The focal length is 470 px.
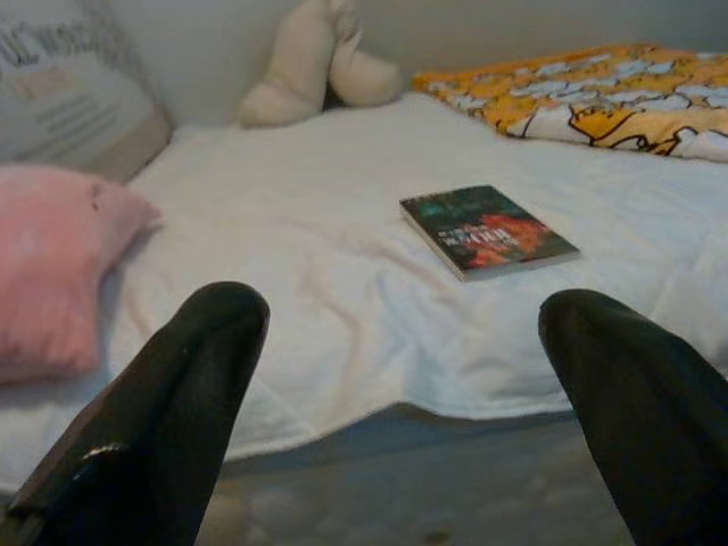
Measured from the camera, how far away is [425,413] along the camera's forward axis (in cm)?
38.4

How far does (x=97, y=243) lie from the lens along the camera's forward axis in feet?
1.718

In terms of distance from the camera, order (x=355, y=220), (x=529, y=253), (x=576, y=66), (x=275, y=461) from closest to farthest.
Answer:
(x=275, y=461) < (x=529, y=253) < (x=355, y=220) < (x=576, y=66)

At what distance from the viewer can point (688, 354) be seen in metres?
0.072

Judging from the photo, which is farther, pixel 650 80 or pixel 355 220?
pixel 650 80

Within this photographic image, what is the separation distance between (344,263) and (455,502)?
276mm

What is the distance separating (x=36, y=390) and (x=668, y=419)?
0.494 m

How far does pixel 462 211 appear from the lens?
597 millimetres

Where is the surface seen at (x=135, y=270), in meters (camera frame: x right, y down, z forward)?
(-0.296, -0.005, 0.590)

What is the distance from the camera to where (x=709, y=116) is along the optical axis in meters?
0.710

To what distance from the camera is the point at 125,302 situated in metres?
0.520

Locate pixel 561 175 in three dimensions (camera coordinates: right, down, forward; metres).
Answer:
(0.285, -0.145, 0.687)

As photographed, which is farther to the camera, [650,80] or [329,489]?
[650,80]

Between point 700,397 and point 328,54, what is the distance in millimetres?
1351

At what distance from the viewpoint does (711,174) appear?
0.616 m

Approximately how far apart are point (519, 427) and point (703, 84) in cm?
94.5

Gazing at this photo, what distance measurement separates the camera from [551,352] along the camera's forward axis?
102 millimetres

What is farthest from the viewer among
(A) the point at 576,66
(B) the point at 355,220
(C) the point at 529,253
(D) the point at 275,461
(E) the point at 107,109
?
(A) the point at 576,66

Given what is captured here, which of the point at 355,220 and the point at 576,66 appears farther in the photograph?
the point at 576,66

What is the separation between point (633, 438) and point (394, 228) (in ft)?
1.775

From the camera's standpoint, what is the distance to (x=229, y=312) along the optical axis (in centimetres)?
8.5

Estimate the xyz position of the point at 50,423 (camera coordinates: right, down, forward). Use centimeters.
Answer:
(-27.7, 13.1, 40.4)

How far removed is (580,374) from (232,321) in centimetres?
6.7
